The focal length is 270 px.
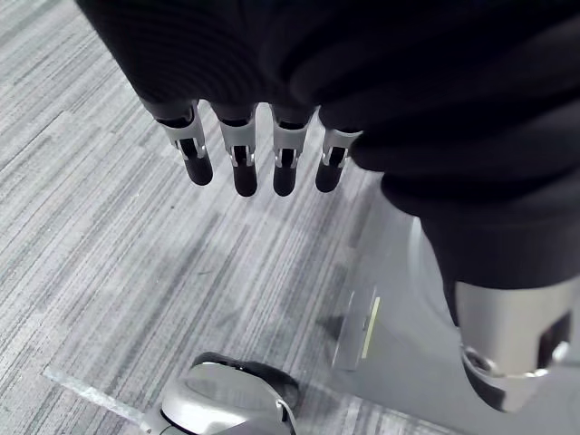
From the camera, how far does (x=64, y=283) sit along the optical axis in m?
0.485

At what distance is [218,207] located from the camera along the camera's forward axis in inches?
22.67

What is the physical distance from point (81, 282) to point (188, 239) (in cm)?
19.2

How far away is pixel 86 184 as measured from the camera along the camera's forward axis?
1.824 ft

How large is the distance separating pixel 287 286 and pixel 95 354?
0.338 m

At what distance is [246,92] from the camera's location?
0.264 feet

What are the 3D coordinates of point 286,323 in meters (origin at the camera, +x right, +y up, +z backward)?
(-0.020, -0.182, -0.507)

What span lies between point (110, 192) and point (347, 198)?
1.646ft

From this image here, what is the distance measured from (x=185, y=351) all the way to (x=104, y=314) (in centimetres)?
15.4

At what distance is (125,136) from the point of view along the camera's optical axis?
60.9cm

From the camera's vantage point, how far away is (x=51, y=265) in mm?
492

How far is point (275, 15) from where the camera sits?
0.050 metres

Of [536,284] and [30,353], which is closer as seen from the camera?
[536,284]

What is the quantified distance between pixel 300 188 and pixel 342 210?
4.19 inches

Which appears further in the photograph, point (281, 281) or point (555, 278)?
point (281, 281)

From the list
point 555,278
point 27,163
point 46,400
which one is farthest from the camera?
point 27,163

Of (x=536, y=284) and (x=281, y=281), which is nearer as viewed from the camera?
(x=536, y=284)

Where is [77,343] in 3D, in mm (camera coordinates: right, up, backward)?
(-366, -196, -453)

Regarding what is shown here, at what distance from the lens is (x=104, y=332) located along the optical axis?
0.465 m

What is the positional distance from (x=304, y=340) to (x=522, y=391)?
458 millimetres

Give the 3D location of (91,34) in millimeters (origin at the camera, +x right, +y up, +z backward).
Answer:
(-542, 504, -715)

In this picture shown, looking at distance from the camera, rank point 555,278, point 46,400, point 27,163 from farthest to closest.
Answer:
point 27,163
point 46,400
point 555,278

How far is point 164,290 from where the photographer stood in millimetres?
501
